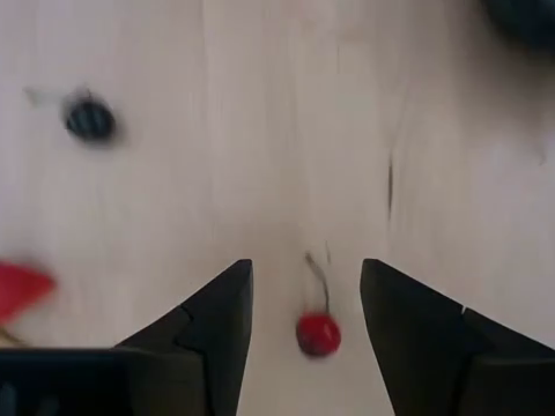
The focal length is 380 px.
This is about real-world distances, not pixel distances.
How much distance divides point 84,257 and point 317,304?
0.434ft

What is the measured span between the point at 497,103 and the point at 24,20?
0.279 metres

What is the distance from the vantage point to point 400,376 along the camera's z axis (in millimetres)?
81

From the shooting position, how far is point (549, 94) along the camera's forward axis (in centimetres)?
22.3

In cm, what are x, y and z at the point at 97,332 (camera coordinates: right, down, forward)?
(-9.9, 6.9, 20.1)

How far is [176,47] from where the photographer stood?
21.3cm

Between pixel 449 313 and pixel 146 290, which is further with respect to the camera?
pixel 146 290

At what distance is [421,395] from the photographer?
0.240 ft

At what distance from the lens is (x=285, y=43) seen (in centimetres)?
21.7

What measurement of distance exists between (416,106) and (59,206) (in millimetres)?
211

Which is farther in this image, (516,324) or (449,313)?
(516,324)

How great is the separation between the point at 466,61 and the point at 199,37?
15.7cm

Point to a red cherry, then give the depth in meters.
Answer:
(318, 333), 0.200 meters

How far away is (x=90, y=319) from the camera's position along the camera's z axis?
20.1cm

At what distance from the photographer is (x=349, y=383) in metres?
0.207

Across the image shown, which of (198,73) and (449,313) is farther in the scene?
(198,73)

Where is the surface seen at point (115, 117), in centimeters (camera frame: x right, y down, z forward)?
(-9.3, -5.2, 20.9)

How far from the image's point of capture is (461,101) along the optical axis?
0.220 m
